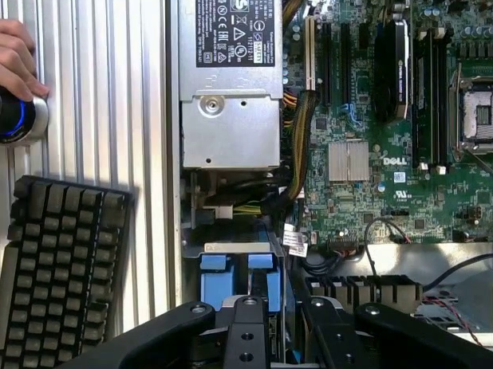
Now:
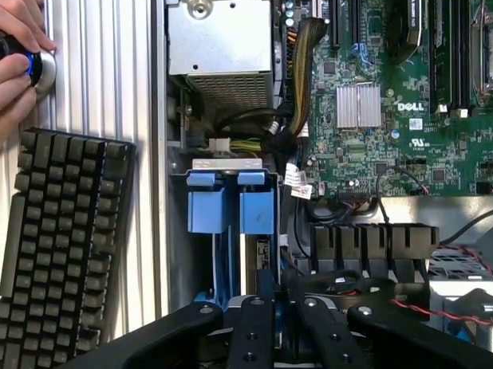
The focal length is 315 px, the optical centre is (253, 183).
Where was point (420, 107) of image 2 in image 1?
[403, 162]
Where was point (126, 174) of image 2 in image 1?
[123, 223]
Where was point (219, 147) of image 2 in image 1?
[223, 214]
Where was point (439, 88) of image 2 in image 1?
[421, 146]
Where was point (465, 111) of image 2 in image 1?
[443, 168]
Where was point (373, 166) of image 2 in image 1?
[361, 216]
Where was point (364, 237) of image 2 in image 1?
[356, 295]
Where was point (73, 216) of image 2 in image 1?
[70, 267]
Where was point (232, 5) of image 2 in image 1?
[243, 103]
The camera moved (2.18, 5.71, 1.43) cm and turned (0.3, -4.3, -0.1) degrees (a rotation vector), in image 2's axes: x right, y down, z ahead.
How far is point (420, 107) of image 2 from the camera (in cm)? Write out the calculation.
Match in image 1: (403, 162)
Lens distortion: small
Without the rotation = (403, 162) rotated by (-0.3, 4.3, 0.1) degrees = (433, 163)
Parallax in y = 163 - 107 = 56 px
Pixels from centre = 163 - 183 = -20 px
Depth = (focal length × move down - pixels from centre × move ahead) / parallax = (315 × 5.71 - (-20) × 1.43) / 56 = (1798.65 - (-28.6)) / 56 = 1827.25 / 56 = 32.6 cm
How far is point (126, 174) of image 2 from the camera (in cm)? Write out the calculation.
Match in image 1: (123, 223)
Lens distortion: small
Without the rotation = (123, 223) rotated by (-0.3, 4.3, 0.1) degrees = (150, 223)
Parallax in y = 223 - 174 = 49 px
Pixels from centre = 223 - 183 = 40 px
Depth = (focal length × move down - pixels from centre × move ahead) / parallax = (315 × 5.71 - 40 × 1.43) / 49 = (1798.65 - 57.2) / 49 = 1741.45 / 49 = 35.5 cm
